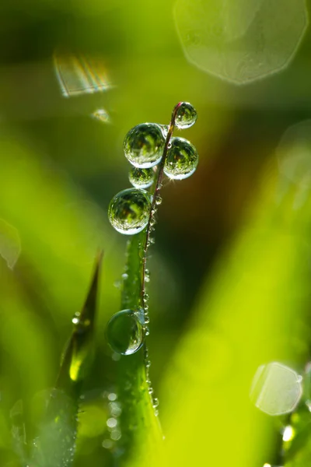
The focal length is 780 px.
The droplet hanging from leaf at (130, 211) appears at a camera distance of 0.04 m.
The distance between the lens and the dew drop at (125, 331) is 0.04 m.
